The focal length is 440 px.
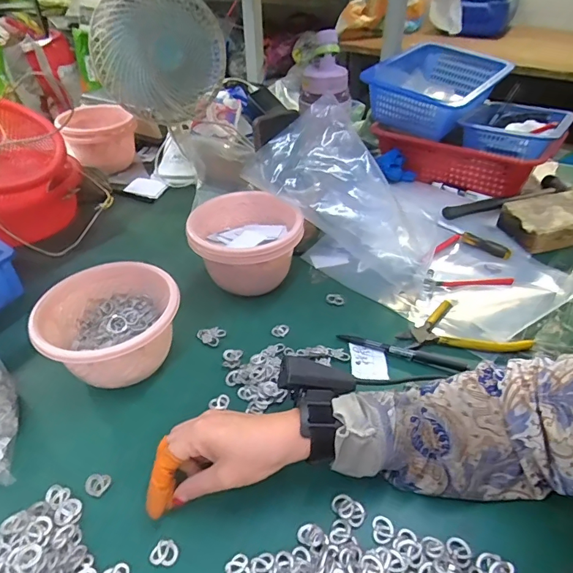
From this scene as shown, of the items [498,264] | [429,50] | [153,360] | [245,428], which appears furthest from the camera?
[429,50]

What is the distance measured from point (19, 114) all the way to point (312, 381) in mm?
660

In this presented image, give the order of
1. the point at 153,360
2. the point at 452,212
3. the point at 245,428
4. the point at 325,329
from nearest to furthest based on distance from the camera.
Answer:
the point at 245,428 < the point at 153,360 < the point at 325,329 < the point at 452,212

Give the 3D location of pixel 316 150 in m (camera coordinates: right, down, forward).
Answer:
(0.040, -0.182, 0.588)

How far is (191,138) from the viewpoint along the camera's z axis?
0.853 metres

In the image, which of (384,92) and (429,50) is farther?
(429,50)

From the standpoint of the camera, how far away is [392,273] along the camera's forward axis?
0.620 m

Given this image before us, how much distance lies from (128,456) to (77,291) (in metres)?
0.206

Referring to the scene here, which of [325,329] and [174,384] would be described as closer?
[174,384]

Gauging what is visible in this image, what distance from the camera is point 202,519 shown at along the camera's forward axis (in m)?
0.379

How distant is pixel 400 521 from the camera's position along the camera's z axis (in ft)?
1.217

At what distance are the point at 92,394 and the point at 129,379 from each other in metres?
0.044

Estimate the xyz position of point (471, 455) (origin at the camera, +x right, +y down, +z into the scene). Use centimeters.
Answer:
(15.5, 14.2, 36.8)

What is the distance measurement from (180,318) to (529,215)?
554 mm

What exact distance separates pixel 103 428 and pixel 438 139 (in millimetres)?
709

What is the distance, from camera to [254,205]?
0.641 m

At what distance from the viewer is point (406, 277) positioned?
2.008ft

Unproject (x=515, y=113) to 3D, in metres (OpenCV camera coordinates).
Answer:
(0.446, -0.337, 0.856)

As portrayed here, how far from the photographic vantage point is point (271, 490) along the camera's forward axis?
39.1 centimetres

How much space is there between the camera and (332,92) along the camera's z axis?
0.660 m

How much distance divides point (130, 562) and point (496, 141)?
76.5 centimetres

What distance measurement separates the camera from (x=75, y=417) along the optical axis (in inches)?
17.89

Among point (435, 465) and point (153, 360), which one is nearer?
point (435, 465)
